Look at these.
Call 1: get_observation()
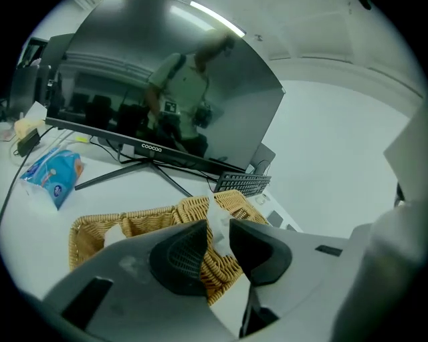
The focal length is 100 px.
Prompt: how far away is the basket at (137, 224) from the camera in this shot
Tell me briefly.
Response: Estimated at 103 millimeters.

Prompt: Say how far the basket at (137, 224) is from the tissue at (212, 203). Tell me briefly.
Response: Best guess: 121 millimeters.

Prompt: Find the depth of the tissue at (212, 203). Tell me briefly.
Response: Maybe 174 millimeters.

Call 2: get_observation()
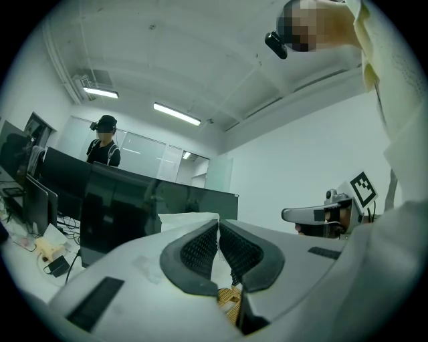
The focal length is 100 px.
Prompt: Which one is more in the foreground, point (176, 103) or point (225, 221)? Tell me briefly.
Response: Point (225, 221), it seems.

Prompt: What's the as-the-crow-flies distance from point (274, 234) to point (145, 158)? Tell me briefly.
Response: Around 2892 millimeters, point to point.

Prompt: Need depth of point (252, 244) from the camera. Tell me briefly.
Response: Maybe 60 millimeters.

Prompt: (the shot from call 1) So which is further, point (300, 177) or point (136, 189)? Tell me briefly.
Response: That's point (300, 177).

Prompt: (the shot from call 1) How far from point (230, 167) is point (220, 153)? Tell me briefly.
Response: Roughly 69 millimeters in a straight line.

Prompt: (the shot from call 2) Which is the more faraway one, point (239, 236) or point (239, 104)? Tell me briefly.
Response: The more distant is point (239, 104).

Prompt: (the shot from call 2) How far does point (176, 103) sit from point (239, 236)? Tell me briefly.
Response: The distance is about 3331 millimeters.

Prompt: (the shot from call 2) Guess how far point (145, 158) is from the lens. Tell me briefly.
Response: Around 2285 millimeters.

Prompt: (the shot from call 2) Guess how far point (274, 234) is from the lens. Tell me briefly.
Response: Looks like 63 millimeters.

